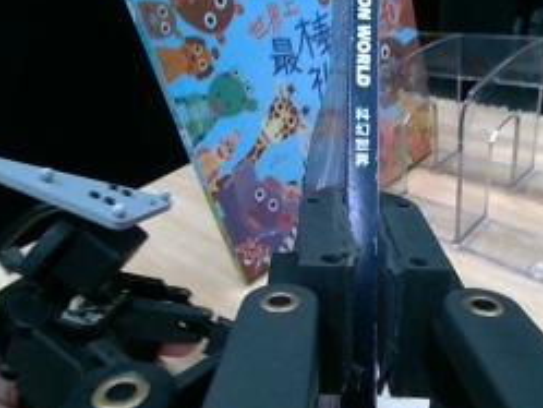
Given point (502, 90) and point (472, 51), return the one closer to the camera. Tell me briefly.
Going with point (502, 90).
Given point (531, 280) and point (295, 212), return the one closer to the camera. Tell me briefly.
Going with point (531, 280).
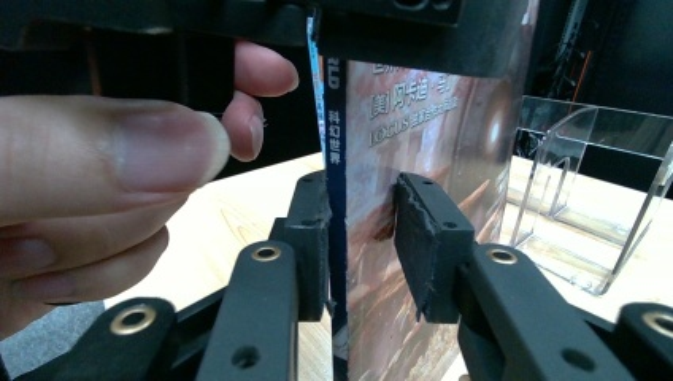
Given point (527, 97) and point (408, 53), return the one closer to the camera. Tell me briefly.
Going with point (408, 53).
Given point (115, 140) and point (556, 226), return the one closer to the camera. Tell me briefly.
Going with point (115, 140).
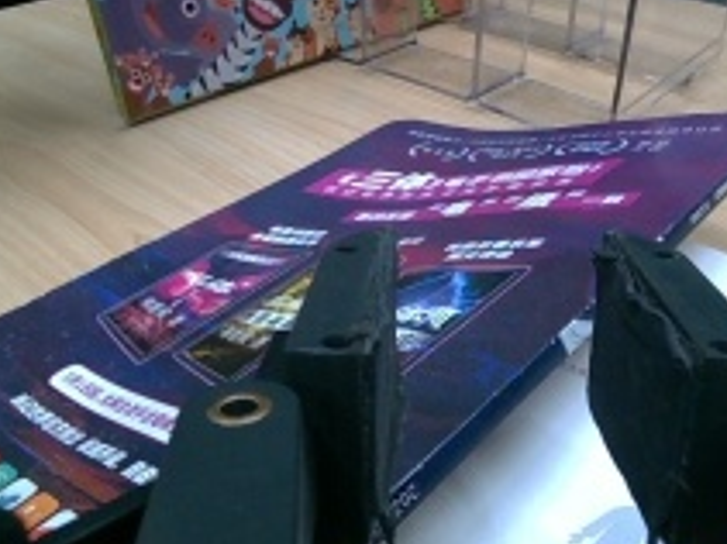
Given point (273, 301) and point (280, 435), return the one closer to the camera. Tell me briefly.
Going with point (280, 435).
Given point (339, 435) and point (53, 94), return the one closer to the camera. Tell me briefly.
Going with point (339, 435).
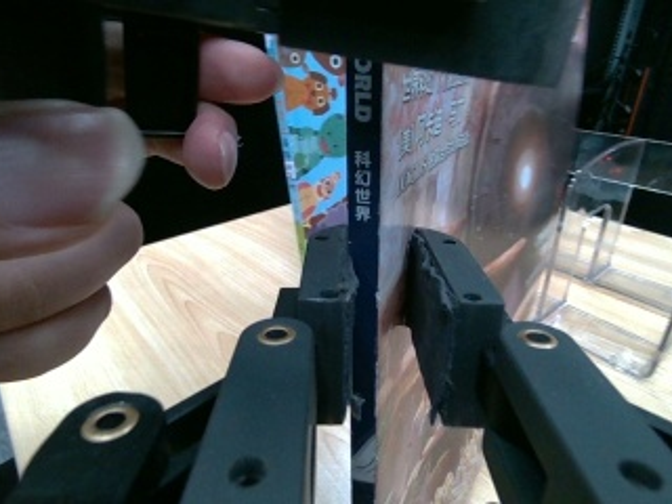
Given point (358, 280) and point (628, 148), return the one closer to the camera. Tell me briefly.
Going with point (358, 280).
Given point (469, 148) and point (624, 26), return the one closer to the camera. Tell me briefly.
Going with point (469, 148).
